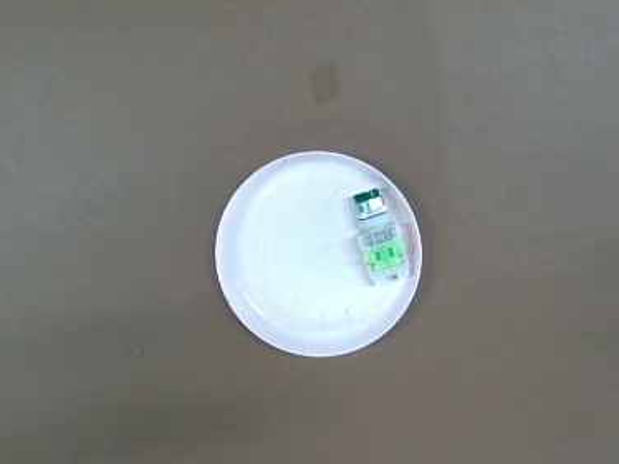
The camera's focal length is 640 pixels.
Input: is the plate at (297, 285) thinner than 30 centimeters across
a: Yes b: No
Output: a
